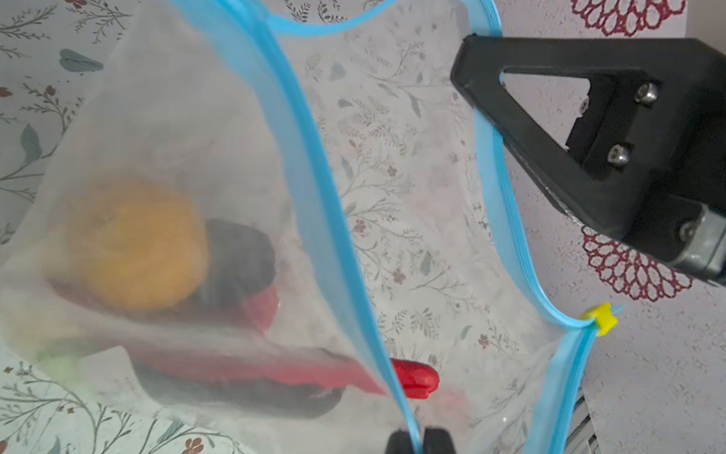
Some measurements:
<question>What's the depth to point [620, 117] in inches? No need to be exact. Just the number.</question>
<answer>6</answer>
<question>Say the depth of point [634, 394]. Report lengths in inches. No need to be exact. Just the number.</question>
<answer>25</answer>
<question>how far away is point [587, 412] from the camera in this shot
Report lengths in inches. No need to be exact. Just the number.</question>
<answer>27</answer>
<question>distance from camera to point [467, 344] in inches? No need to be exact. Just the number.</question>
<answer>22</answer>
